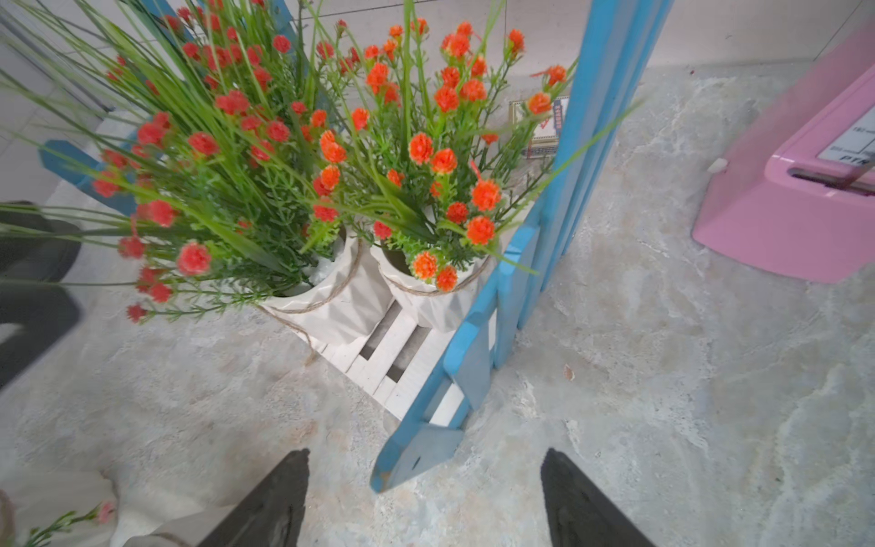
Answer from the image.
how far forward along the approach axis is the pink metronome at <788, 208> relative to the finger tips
Estimated 139 mm.

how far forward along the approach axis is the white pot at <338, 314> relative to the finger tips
Estimated 133 mm.

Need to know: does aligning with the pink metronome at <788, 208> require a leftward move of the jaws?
No

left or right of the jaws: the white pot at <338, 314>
I'm going with left.

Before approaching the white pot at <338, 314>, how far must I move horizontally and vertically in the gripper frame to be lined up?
Shift 67 mm to the left and 32 mm down.

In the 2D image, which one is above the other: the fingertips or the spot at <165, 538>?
In the 2D image, the fingertips are above the spot at <165, 538>.

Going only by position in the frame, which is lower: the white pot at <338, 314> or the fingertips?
In the frame, the fingertips appear lower than the white pot at <338, 314>.

